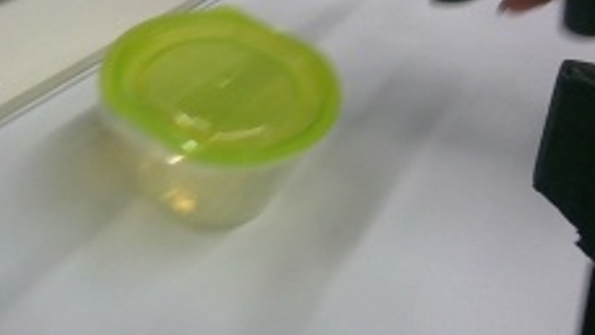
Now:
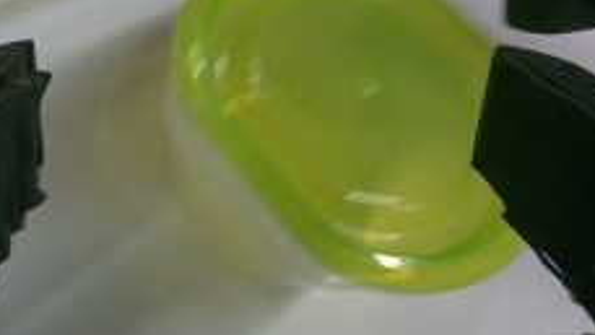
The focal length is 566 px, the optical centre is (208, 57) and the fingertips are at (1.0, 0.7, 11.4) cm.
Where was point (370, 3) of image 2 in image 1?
[221, 41]
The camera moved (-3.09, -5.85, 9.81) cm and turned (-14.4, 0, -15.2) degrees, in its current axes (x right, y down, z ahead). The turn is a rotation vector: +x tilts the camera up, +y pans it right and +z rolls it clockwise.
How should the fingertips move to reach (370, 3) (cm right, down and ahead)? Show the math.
Match in image 1: (221, 41)
Lens distortion: small
Corrected for the turn = (221, 41) rotated by (14.4, 0, 15.2) degrees = (245, -100)
Shift in x = 245 - 370 = -125 px
Pixels from centre = 245 - 208 = 37 px
Depth = (focal length * move right - pixels from centre * move ahead) / shift = (566 * (-3.09) - 37 * 9.81) / (-125) = (-1748.94 - 362.97) / (-125) = -2111.91 / (-125) = 16.9 cm
Right of the camera = (x - centre x) * depth / focal length = (370 - 208) * 16.9 / 566 = 4.8 cm
Down from the camera = (y - centre y) * depth / focal length = (3 - 57) * 16.9 / 566 = -1.6 cm
Offset = (right, down, depth) - fingertips = (4.8, -1.6, 16.9) - (1.0, 0.7, 11.4) = (3.8, -2.3, 5.5) cm
Between the fingers? no
